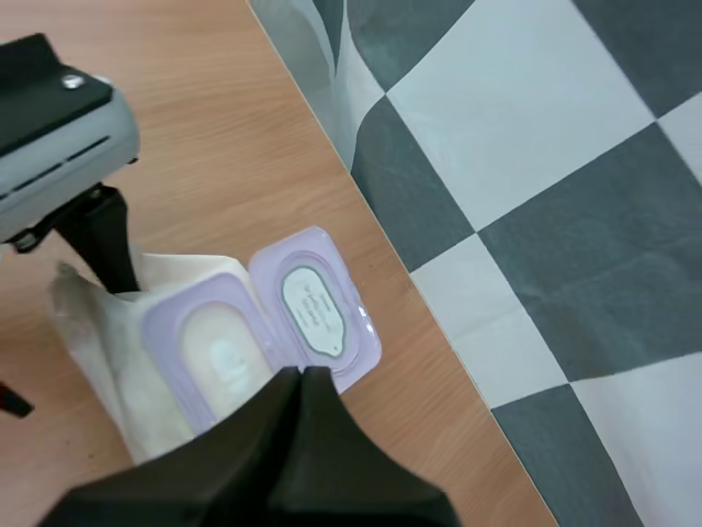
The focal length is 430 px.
Need to know how long the label at pixel column 310, row 304 is before moving on.
Answer: Approximately 6.8 cm.
Please tell me the depth of the label at pixel column 310, row 304 as seen from the camera.
Answer: I'd estimate 29.9 cm.
